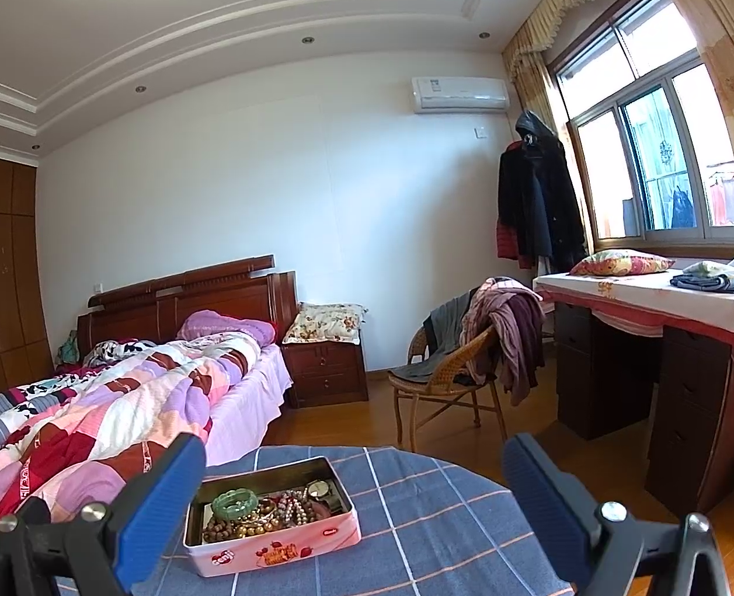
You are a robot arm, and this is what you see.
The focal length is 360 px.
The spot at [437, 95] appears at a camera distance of 245.0 centimetres.
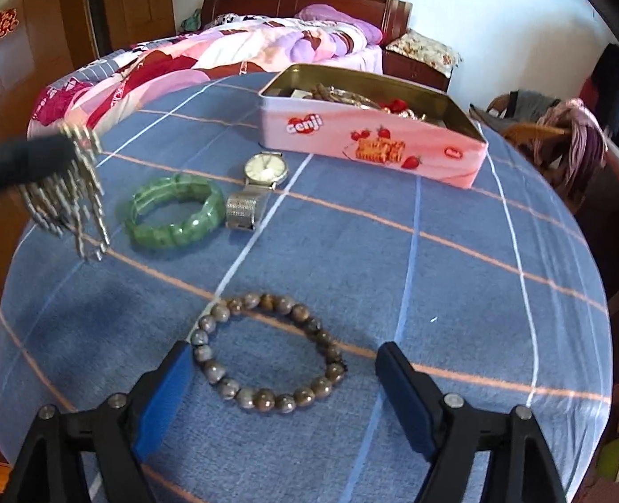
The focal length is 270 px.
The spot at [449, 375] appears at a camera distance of 10.9 centimetres.
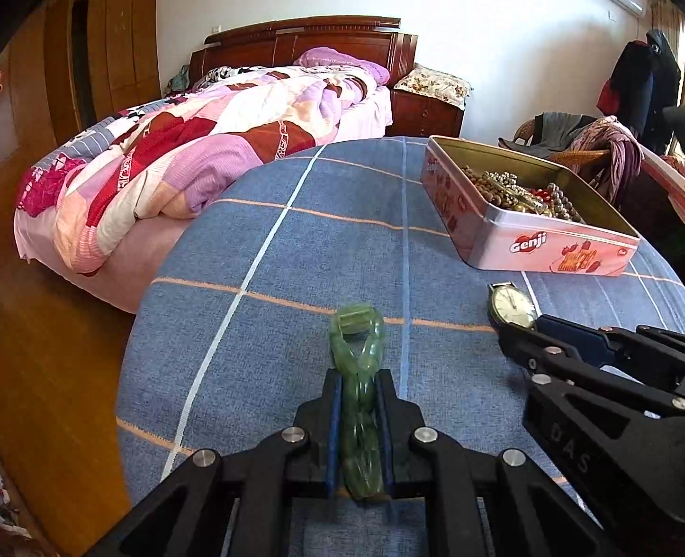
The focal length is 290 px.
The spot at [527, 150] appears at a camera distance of 107.7 centimetres.
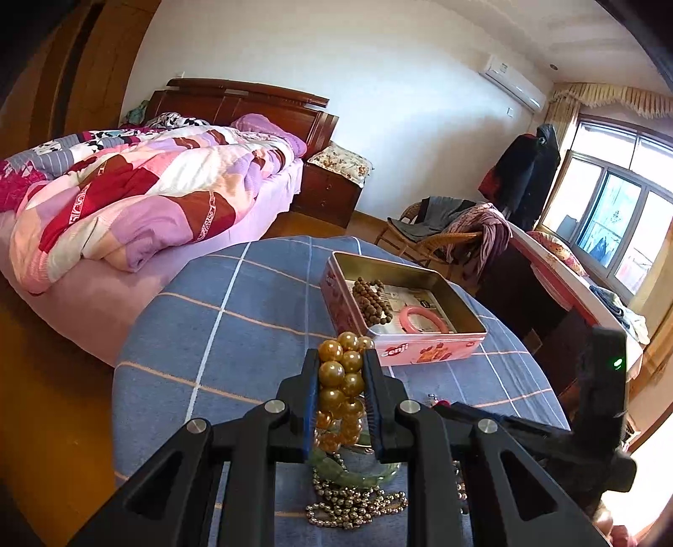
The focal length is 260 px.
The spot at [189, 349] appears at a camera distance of 18.7 centimetres.
